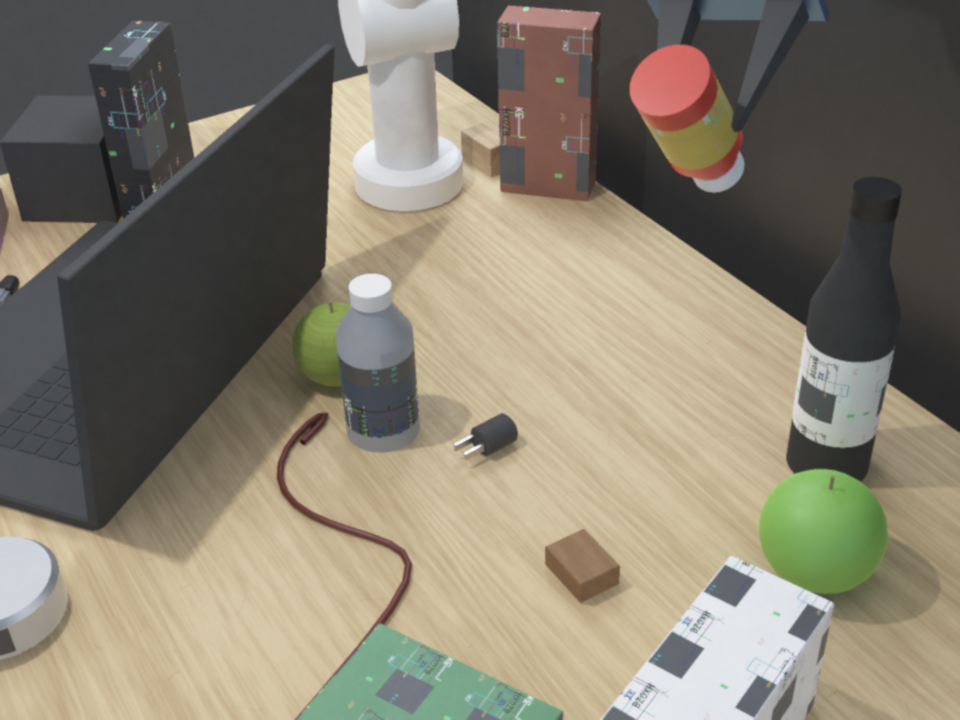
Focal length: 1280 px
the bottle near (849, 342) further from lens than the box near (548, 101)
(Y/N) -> N
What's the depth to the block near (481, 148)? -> 1297 mm
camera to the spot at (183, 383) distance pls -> 960 mm
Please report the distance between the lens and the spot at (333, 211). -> 1259 mm
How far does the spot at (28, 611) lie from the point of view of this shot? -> 810 mm
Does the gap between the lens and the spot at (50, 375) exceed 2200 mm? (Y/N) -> N
